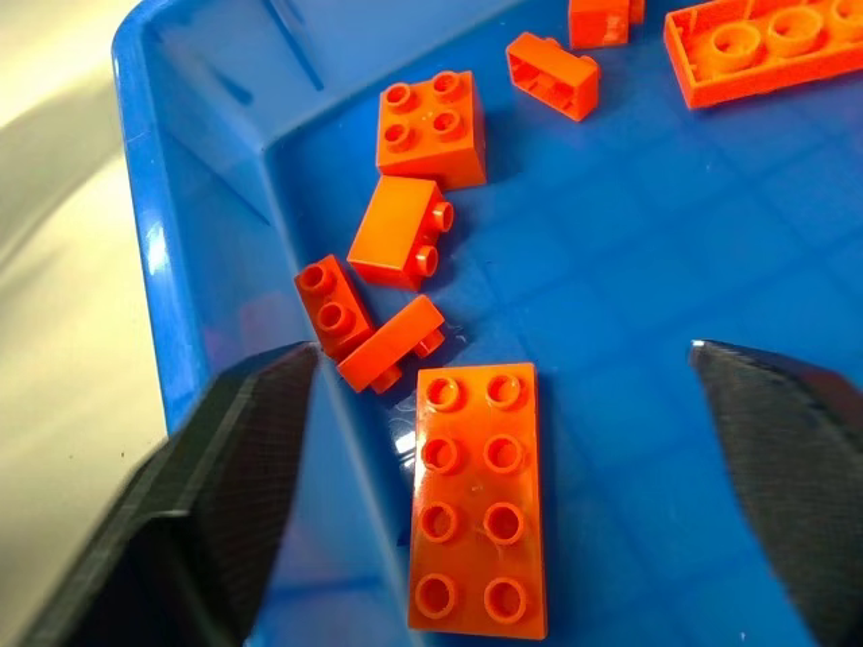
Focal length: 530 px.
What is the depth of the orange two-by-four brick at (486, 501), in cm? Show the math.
Physical size ≈ 3.0 cm
Opposite edges: (413, 501), (540, 501)
Apparent size = 540 - 413 = 127 px
Depth = focal length * physical size / apparent size = 530 * 3.0 / 127 = 12.5 cm
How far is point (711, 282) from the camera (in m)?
0.142
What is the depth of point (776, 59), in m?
0.152
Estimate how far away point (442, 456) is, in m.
0.132
